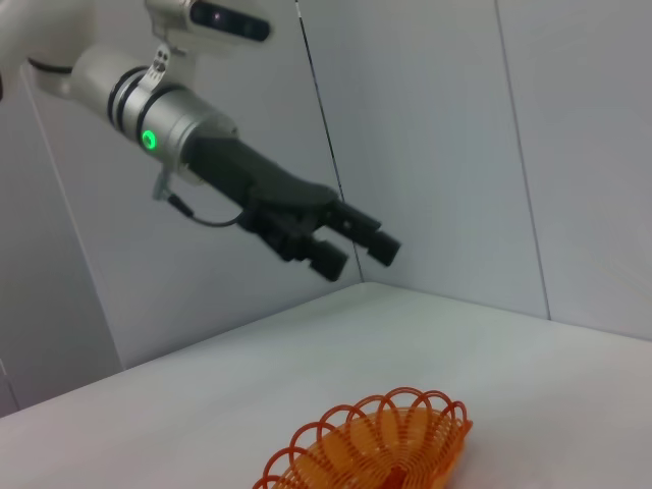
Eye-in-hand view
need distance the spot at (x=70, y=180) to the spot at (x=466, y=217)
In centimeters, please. Approx. 51.0 cm
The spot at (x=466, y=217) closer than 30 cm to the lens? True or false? False
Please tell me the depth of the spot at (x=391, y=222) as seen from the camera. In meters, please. Approx. 0.892 m
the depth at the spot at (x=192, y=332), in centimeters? Approx. 89.9 cm
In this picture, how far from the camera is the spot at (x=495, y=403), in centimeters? Approx. 51.8 cm
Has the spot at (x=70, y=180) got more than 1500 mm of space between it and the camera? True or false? False
